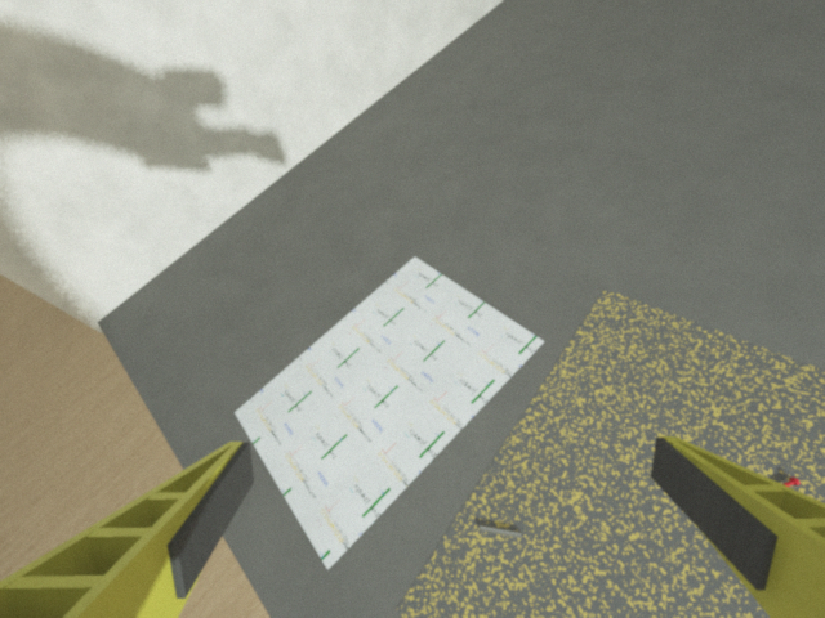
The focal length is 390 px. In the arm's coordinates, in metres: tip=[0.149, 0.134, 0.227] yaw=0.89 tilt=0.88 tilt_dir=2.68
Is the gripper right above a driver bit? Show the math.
Driver bit: pixel (500, 531)
Going straight down, the gripper lands at: (512, 550)
Error right in the picture ≈ -0.007 m
Error up in the picture ≈ 0.014 m
Picture right, in the arm's axes = (cos(yaw), sin(yaw)) = (cos(0.89), sin(0.89)) = (0.629, 0.777)
Picture up, in the arm's axes = (-sin(yaw), cos(yaw)) = (-0.777, 0.629)
Move = error right × picture right + error up × picture up = -0.007 × (0.629, 0.777) + 0.014 × (-0.777, 0.629) = (-0.015, 0.003) m
New position = tip + move = (0.149, 0.134) + (-0.015, 0.003) = (0.134, 0.137) m
Length of the move = √((-0.015)² + 0.003²) = 0.015 m
Lined up (within 0.02 m)? 0.015 < 0.02, so yes
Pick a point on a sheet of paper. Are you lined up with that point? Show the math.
Sheet of paper: pixel (380, 401)
Going straight down, the gripper lands at: (512, 550)
Error right in the picture ≈ -0.117 m
Error up in the picture ≈ 0.142 m
Picture right, in the arm's axes = (cos(yaw), sin(yaw)) = (cos(0.89), sin(0.89)) = (0.629, 0.777)
Picture up, in the arm's axes = (-sin(yaw), cos(yaw)) = (-0.777, 0.629)
Move = error right × picture right + error up × picture up = -0.117 × (0.629, 0.777) + 0.142 × (-0.777, 0.629) = (-0.184, -0.002) m
New position = tip + move = (0.149, 0.134) + (-0.184, -0.002) = (-0.035, 0.132) m
Length of the move = √((-0.184)² + (-0.002)²) = 0.184 m
Lined up (within 0.02 m)? 0.184 ≥ 0.02, so no
